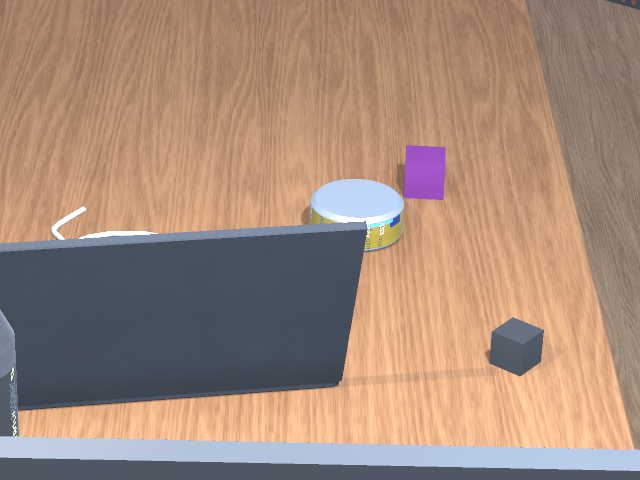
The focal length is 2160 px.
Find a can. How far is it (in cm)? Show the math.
Pixel: (361, 207)
Edges: (319, 189), (401, 232)
Size in pixels = sqrt((401 - 319)**2 + (232 - 189)**2) = 93 px
Physical size ~ 8.6 cm
Distance from the camera = focal length * physical size / size in pixels = 2160 * 8.6 / 93 = 199.7 cm
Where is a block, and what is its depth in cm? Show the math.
Pixel: (516, 346)
Edges: (491, 336), (540, 356)
Size in pixels = sqrt((540 - 491)**2 + (356 - 336)**2) = 53 px
Physical size ~ 4.5 cm
Distance from the camera = focal length * physical size / size in pixels = 2160 * 4.5 / 53 = 183.4 cm
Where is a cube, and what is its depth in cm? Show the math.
Pixel: (424, 172)
Edges: (423, 198), (426, 146)
Size in pixels = sqrt((426 - 423)**2 + (198 - 146)**2) = 52 px
Physical size ~ 5.0 cm
Distance from the camera = focal length * physical size / size in pixels = 2160 * 5.0 / 52 = 207.7 cm
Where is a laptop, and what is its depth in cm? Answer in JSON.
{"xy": [180, 313], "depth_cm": 163.8}
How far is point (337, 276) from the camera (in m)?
1.64
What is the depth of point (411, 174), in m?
2.03
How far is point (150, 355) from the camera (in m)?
1.67
